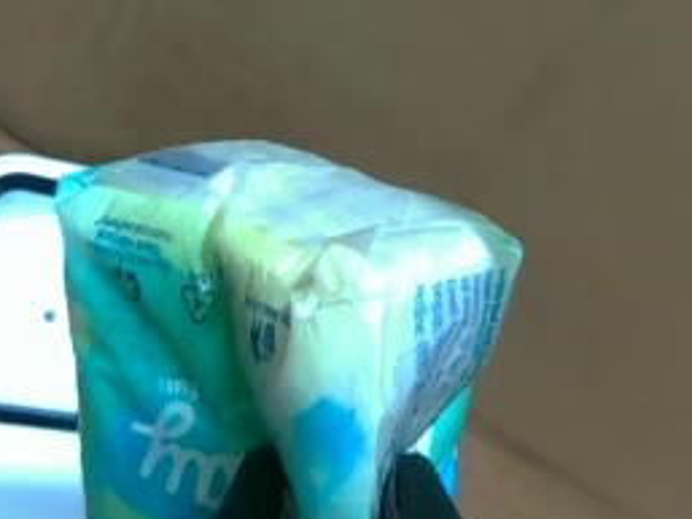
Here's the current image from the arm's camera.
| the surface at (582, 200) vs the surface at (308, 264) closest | The surface at (308, 264). |
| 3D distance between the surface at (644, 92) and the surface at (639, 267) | 3.1 inches. |
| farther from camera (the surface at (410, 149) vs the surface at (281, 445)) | The surface at (410, 149). |
